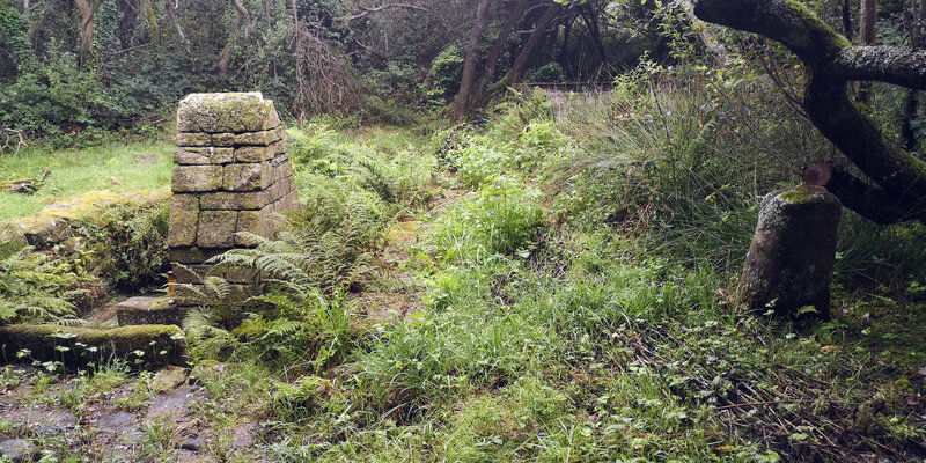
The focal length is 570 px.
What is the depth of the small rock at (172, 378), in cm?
386.7
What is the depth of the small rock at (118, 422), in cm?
333.2
